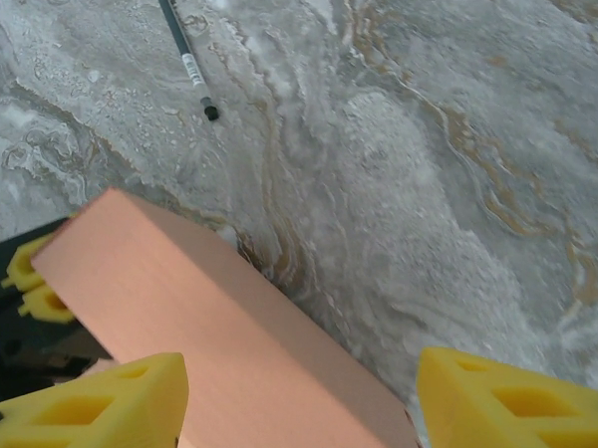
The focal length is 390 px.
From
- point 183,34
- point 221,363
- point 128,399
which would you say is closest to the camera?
point 128,399

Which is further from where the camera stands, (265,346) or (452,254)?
(452,254)

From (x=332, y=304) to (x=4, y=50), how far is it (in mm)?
364

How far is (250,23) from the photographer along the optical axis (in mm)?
264

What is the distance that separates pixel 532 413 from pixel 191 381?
0.091 m

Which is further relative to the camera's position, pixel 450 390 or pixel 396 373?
pixel 396 373

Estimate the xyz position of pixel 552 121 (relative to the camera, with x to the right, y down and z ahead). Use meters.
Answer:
(0.132, -0.053, 0.201)

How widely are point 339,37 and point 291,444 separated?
22.5 cm

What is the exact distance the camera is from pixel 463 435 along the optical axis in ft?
0.233

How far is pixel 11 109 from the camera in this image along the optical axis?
12.92 inches

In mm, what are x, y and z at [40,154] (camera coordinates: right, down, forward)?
(-210, -56, 311)

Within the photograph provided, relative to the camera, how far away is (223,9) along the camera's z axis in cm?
27.3

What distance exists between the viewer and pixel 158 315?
12.7cm

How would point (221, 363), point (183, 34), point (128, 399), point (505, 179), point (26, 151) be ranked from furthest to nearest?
point (26, 151), point (183, 34), point (505, 179), point (221, 363), point (128, 399)

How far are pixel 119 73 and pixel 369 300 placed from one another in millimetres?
250

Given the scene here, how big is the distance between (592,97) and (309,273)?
0.575 feet

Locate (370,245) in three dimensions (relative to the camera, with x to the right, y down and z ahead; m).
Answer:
(0.041, 0.012, 0.223)

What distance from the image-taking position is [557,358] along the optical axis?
7.43 inches

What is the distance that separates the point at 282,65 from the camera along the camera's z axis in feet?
0.831

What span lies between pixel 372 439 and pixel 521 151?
0.543ft

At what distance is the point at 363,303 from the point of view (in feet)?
0.722

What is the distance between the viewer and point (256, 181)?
0.249m

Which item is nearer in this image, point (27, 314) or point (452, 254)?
point (27, 314)
